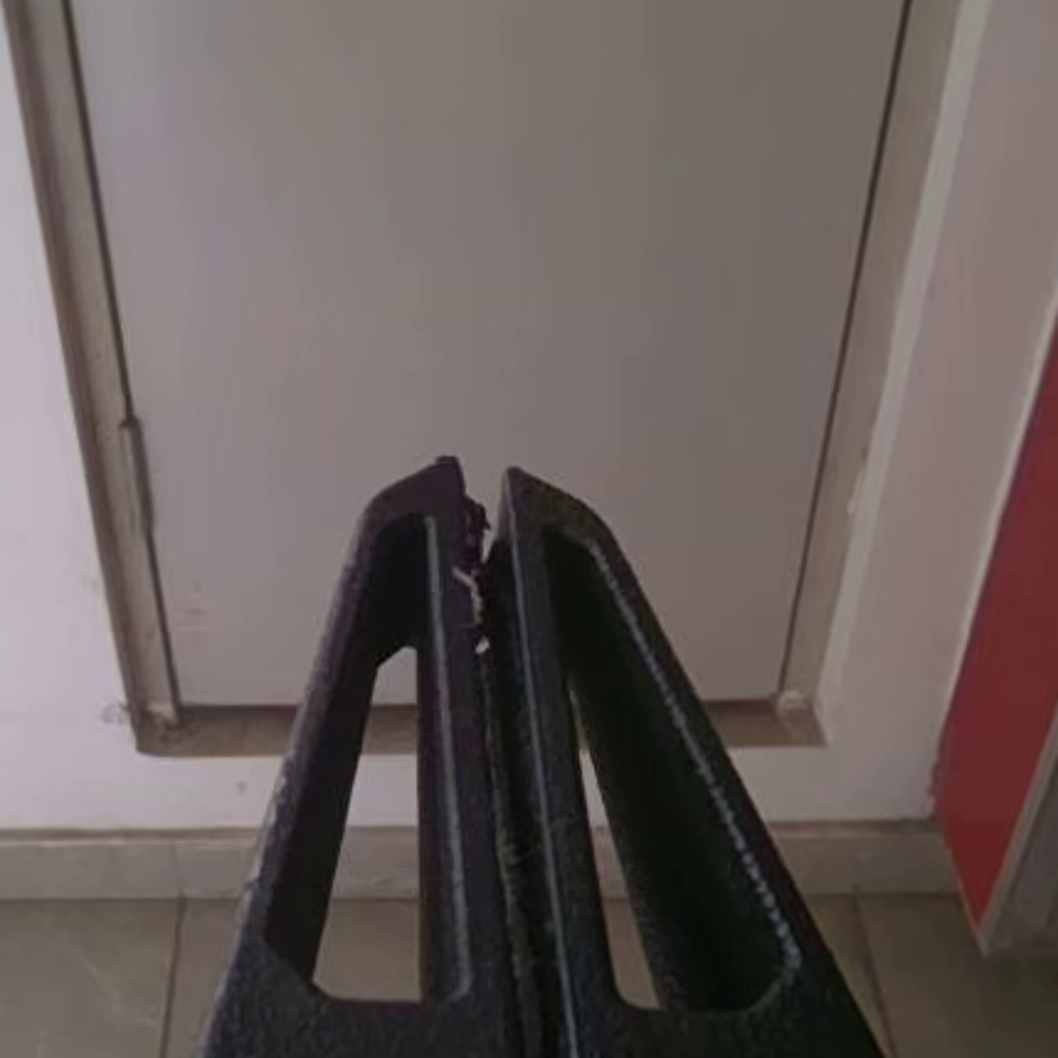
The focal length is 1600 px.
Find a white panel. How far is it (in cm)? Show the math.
Position in the image: (484, 181)
Edges: (97, 204), (866, 204)
Size in pixels = 866 − 97 = 769 px
Real size ≈ 50.4 cm
Depth = focal length × real size ÷ size in pixels = 1600 × 50.4 ÷ 769 = 104.9 cm
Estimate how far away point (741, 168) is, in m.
1.026
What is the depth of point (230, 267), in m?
1.080
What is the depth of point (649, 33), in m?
0.970
